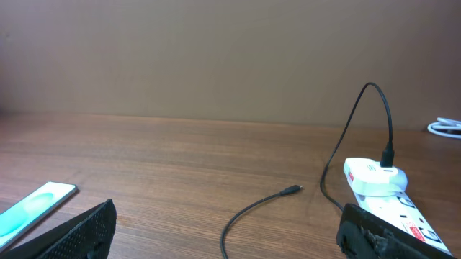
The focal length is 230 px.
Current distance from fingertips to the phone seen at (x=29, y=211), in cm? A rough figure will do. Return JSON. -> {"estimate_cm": 41}
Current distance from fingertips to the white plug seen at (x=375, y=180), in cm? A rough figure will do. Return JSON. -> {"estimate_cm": 30}
